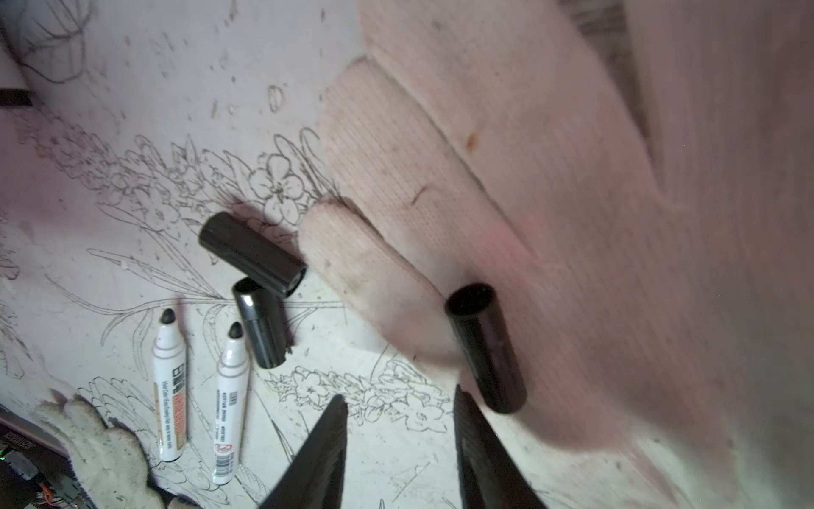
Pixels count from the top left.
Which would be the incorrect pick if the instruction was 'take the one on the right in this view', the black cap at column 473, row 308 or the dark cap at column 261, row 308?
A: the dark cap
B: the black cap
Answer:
A: the dark cap
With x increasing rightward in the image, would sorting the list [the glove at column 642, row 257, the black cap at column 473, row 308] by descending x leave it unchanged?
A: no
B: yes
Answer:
B: yes
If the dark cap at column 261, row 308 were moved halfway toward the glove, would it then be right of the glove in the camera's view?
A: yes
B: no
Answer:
B: no
